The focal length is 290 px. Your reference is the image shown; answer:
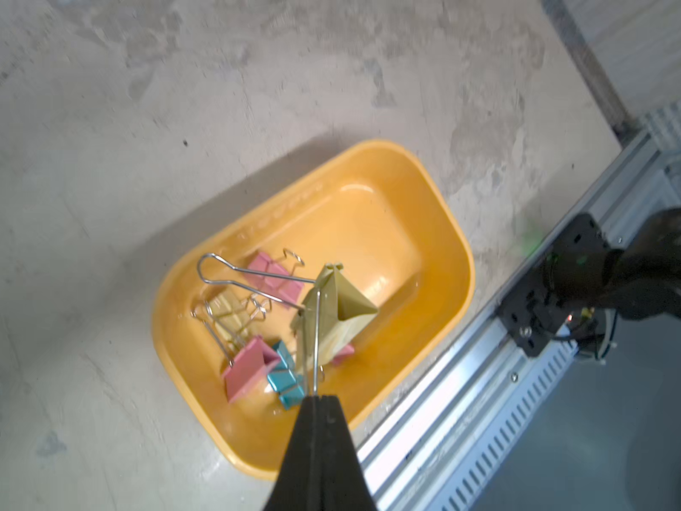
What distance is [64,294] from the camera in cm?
21.2

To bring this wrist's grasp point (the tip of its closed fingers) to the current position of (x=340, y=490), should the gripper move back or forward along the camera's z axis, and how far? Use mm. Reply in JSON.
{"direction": "back", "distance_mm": 37}

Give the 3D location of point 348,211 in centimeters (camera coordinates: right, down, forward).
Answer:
(0.7, -4.4, 29.8)

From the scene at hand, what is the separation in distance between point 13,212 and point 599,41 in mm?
734

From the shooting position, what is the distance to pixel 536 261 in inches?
15.28

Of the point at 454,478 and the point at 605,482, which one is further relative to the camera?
the point at 605,482

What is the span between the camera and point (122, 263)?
0.226m

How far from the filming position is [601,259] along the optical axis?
335 mm

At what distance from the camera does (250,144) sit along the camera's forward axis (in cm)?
27.1

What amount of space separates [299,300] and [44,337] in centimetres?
19.8

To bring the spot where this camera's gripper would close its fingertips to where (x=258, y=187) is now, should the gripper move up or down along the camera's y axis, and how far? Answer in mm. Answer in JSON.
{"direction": "up", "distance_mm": 110}

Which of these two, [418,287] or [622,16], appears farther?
[622,16]

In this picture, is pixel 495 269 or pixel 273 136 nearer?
pixel 273 136

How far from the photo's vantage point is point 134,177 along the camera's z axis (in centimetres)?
23.4

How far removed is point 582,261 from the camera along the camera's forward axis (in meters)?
0.352

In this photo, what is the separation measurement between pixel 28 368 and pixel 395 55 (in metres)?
0.447

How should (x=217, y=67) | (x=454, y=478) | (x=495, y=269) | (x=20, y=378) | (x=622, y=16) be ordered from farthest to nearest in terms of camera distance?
1. (x=622, y=16)
2. (x=495, y=269)
3. (x=454, y=478)
4. (x=217, y=67)
5. (x=20, y=378)

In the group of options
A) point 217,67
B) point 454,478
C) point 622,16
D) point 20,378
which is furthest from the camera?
point 622,16

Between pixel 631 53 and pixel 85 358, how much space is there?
740 mm

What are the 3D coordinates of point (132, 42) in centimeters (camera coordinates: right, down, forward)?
(-18.8, -18.0, 24.1)

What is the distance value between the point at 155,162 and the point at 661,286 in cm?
46.0

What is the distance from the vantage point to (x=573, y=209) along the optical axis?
418 millimetres

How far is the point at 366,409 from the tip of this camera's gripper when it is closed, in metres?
0.129

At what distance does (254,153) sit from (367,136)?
12.7 cm

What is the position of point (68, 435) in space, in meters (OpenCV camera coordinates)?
(-0.206, 0.128, 0.207)

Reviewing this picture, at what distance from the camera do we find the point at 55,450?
20.4 cm

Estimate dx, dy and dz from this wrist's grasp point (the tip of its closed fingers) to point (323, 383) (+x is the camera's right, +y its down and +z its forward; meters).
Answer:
(-0.011, 0.060, 0.165)
